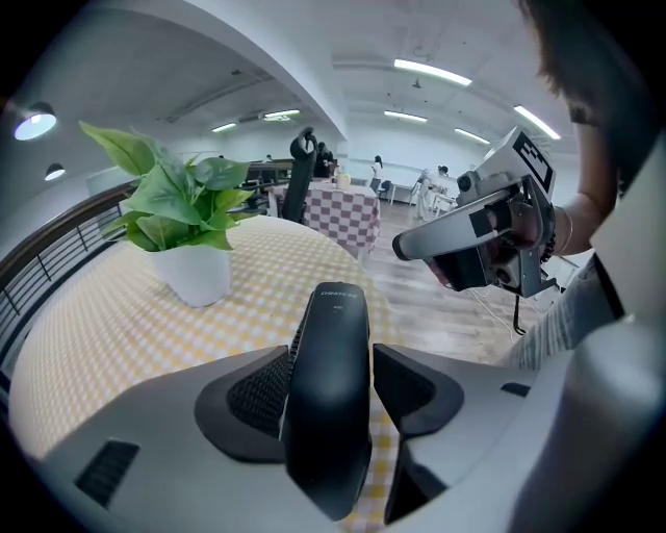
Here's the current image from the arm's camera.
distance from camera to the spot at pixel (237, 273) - 9.7 in
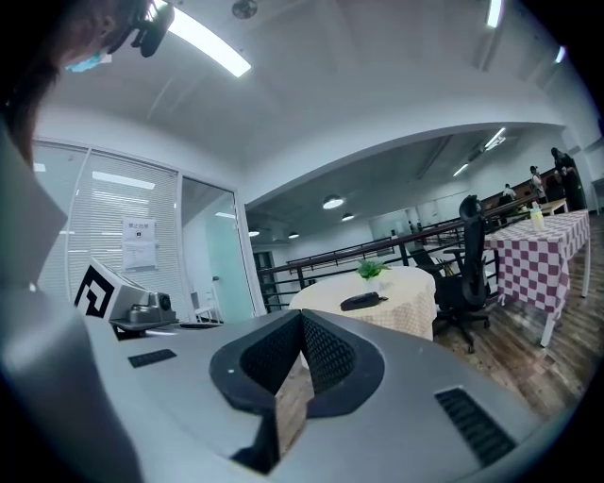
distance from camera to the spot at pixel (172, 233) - 46.9 in
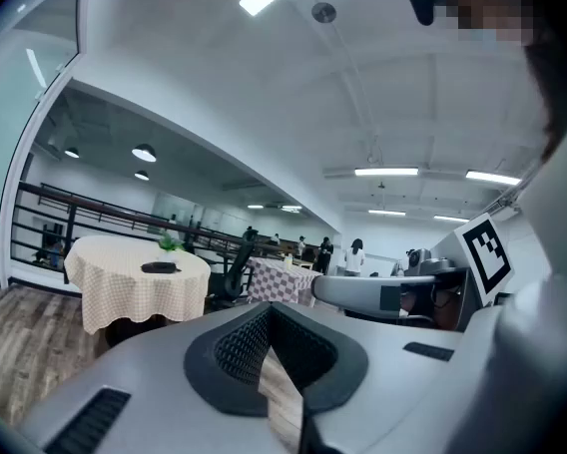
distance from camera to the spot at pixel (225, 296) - 55.6 in
